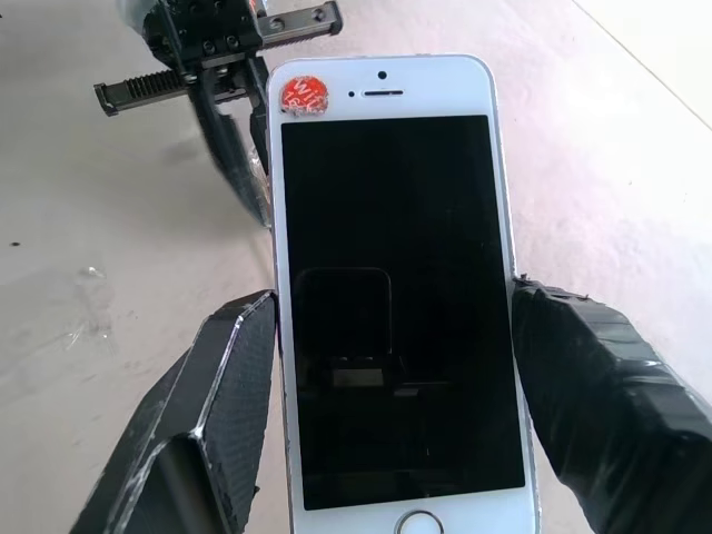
distance from camera to the white smartphone near x=396, y=302: 99 mm.
the white smartphone near x=396, y=302 / the orange sticker near x=302, y=95 distance: 57 mm.
depth order the spot at pixel x=95, y=248 vs the orange sticker near x=302, y=95 - farther: The spot at pixel x=95, y=248.
farther item, the spot at pixel x=492, y=131 vs the spot at pixel x=167, y=406: The spot at pixel x=492, y=131.
the spot at pixel x=323, y=377 camera distance: 96 mm.
the spot at pixel x=543, y=145 observed depth: 235 mm.
